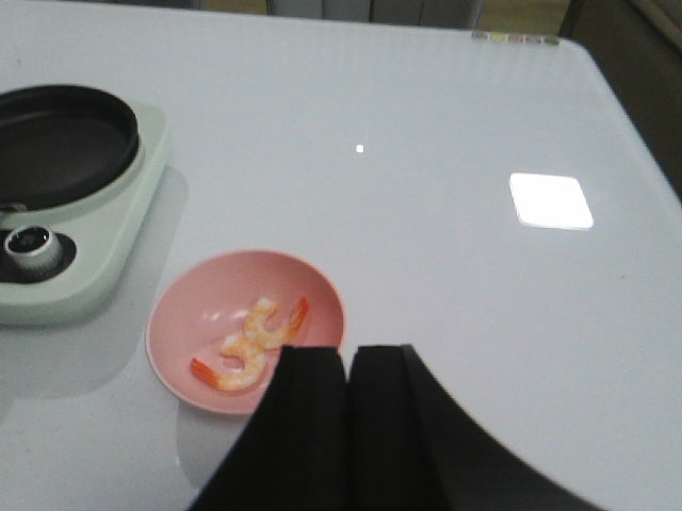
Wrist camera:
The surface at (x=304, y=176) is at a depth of 55.9 cm.
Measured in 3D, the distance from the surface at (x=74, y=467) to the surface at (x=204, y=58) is 53.9 cm.
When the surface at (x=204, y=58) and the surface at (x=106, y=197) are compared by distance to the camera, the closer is the surface at (x=106, y=197).
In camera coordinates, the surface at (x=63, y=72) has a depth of 65.9 cm.
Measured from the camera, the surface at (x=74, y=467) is 34.5 cm away.
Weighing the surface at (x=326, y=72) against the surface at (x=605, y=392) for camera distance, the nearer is the surface at (x=605, y=392).
